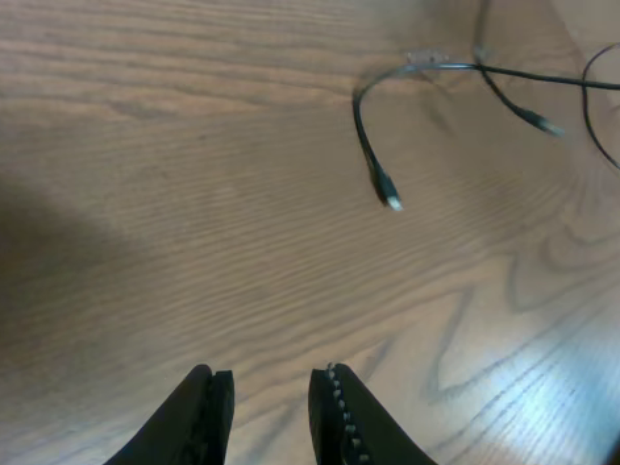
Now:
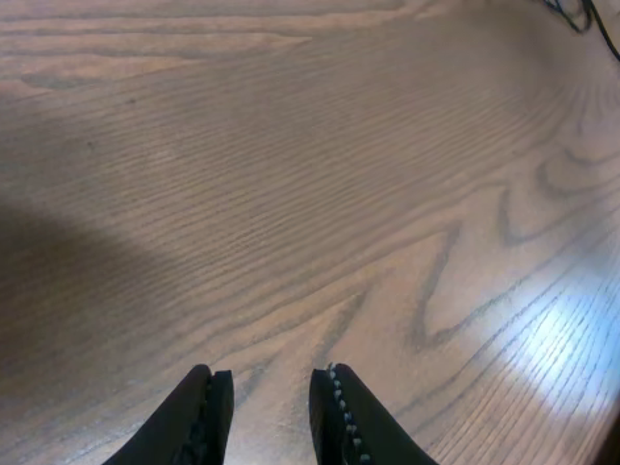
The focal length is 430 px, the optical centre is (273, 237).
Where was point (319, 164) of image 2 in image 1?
[357, 216]
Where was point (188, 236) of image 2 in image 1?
[242, 270]
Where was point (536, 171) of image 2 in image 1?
[541, 245]
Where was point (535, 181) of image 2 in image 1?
[539, 254]
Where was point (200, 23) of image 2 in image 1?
[266, 72]
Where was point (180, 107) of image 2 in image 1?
[244, 148]
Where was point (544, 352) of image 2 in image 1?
[539, 417]
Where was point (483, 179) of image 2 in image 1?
[496, 247]
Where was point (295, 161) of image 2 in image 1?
[338, 211]
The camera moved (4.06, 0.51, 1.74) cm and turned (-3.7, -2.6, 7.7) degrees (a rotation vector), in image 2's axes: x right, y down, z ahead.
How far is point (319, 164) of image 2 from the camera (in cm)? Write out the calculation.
Same point in image 1: (357, 216)
Lens distortion: small
Corrected for the turn = (357, 216) rotated by (3.7, 2.6, -7.7) degrees = (372, 175)
Disparity in x = 372 − 319 = 53 px
Pixels from centre = 372 − 273 = 99 px
Depth = (focal length × move right − pixels from centre × move ahead) ÷ disparity = (430 × 4.06 − 99 × 1.74) ÷ 53 = (1745.8 − 172.26) ÷ 53 = 1573.54 ÷ 53 = 29.7 cm
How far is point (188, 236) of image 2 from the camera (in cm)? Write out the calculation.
Same point in image 1: (242, 270)
Lens distortion: small
Corrected for the turn = (242, 270) rotated by (3.7, 2.6, -7.7) degrees = (264, 245)
Disparity in x = 264 − 188 = 76 px
Pixels from centre = 264 − 273 = -9 px
Depth = (focal length × move right − pixels from centre × move ahead) ÷ disparity = (430 × 4.06 − (-9) × 1.74) ÷ 76 = (1745.8 − (-15.66)) ÷ 76 = 1761.46 ÷ 76 = 23.2 cm
